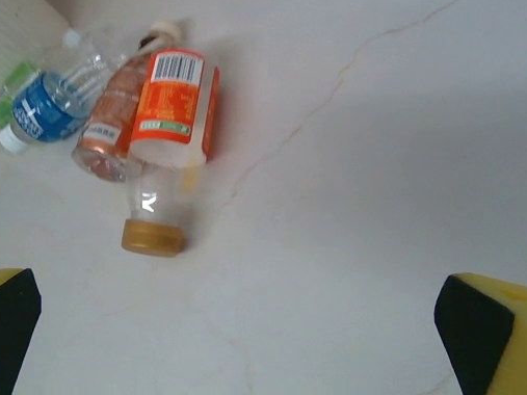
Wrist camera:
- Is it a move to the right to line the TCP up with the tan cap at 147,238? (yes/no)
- no
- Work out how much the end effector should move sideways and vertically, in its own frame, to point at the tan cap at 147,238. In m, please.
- left 0.058 meters / down 0.102 meters
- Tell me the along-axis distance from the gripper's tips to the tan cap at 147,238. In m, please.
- about 0.141 meters
